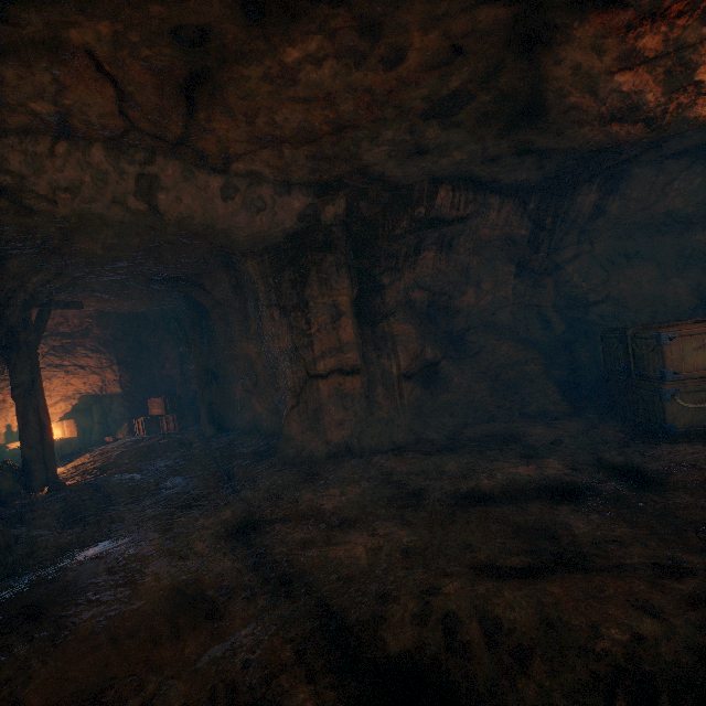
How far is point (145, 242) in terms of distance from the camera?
6320 millimetres

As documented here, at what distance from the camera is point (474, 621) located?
245 cm

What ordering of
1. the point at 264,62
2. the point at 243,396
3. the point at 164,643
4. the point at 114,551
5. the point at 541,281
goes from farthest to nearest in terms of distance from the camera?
1. the point at 243,396
2. the point at 541,281
3. the point at 114,551
4. the point at 264,62
5. the point at 164,643

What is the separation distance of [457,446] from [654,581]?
13.6 ft

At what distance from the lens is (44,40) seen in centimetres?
314

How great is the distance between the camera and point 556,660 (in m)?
2.11

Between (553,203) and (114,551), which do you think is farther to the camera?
(553,203)

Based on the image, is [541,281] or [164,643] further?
[541,281]

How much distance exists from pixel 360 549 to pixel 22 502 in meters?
7.70

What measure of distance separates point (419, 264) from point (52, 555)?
8197 millimetres

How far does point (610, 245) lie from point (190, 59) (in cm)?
1017

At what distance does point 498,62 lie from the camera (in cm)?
415

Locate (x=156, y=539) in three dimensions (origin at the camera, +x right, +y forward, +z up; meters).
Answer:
(-2.40, 4.30, -2.28)

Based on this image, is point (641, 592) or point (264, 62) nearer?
point (641, 592)

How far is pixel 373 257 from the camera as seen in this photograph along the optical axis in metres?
7.86

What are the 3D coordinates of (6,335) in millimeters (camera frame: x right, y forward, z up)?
(-7267, 7395, 358)

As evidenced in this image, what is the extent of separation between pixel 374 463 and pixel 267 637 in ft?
12.0

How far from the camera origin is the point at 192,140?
4887mm

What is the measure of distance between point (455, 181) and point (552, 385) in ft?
16.2

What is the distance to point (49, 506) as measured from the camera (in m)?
6.25

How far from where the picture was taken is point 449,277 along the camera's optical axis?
8.85 meters

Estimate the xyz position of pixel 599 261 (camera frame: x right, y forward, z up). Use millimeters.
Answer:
(6422, 9195, 2371)

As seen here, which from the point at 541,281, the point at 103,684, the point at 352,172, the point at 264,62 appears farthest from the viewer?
the point at 541,281
